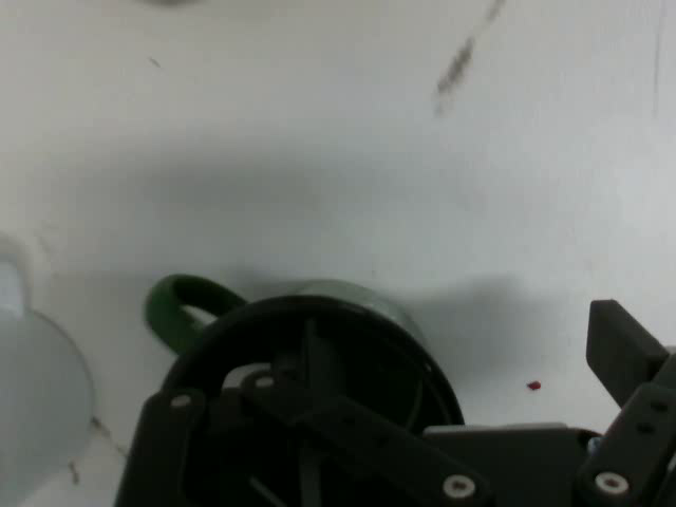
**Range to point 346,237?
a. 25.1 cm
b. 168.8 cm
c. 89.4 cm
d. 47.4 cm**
a.

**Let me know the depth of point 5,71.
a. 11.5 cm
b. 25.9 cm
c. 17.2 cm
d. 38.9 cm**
b.

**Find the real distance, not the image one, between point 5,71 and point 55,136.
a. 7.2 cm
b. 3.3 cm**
b.

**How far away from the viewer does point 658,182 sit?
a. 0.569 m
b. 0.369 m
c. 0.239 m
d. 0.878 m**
c.

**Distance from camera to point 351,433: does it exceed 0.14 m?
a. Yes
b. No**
b.

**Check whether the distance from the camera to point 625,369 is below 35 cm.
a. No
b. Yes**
b.

